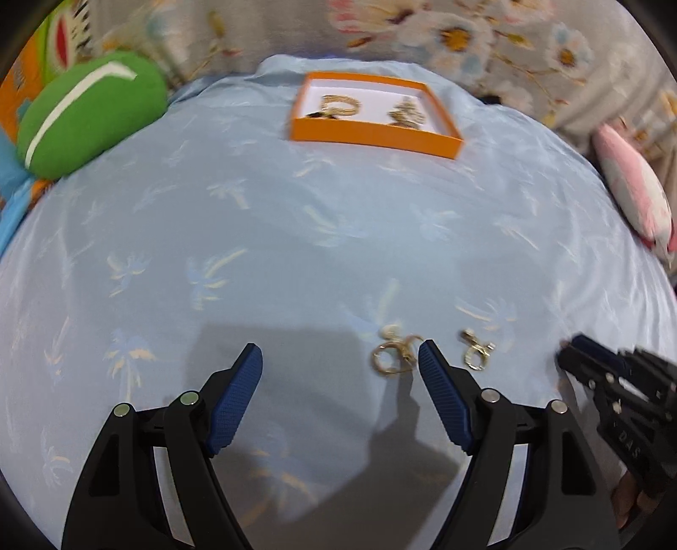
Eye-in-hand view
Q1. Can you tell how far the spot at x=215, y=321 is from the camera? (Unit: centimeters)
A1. 13.3

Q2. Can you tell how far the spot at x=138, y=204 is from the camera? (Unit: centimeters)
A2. 19.0

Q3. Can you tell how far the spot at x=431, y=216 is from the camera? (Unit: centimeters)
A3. 20.4

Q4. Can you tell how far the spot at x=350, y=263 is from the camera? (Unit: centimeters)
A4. 16.5

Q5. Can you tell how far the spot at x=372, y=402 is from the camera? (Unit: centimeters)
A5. 11.5

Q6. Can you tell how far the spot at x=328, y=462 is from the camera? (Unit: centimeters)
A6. 9.6

